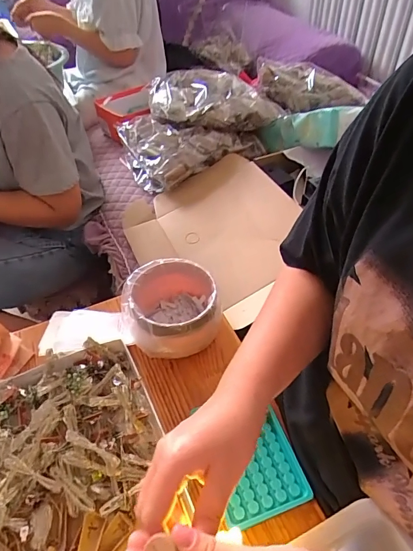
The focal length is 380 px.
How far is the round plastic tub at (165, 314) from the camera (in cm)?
52.0
